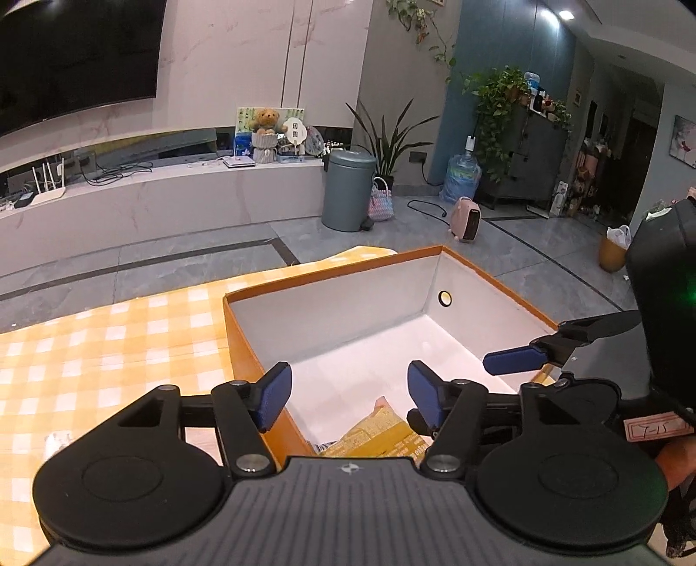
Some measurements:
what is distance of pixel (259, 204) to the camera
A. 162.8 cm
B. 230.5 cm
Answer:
A
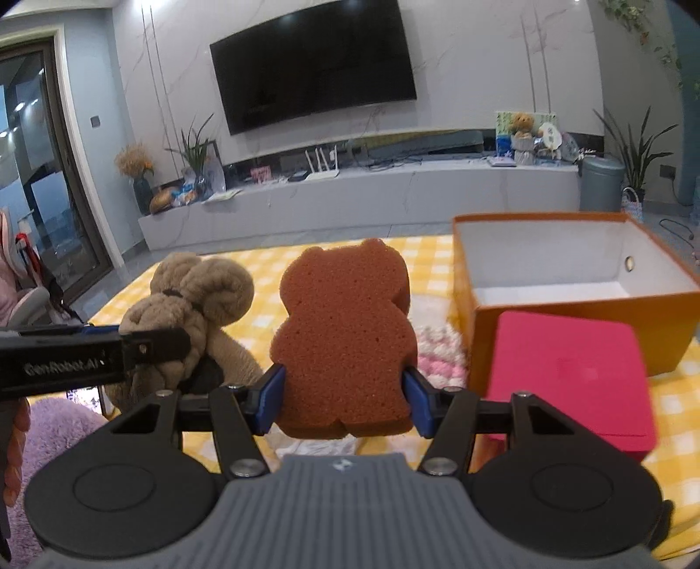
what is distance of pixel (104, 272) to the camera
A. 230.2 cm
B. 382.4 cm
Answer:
A
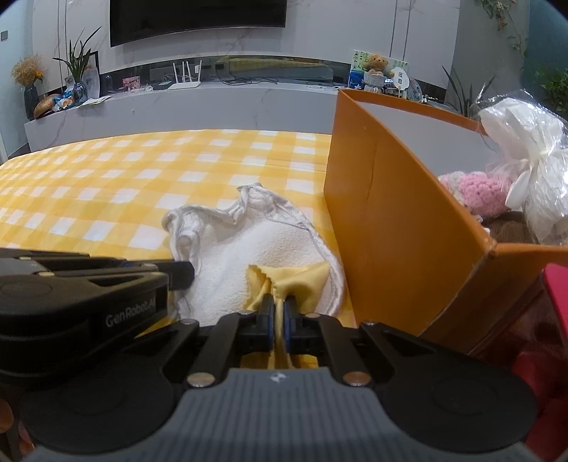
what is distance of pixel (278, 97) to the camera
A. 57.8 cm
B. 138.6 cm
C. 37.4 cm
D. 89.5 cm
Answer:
B
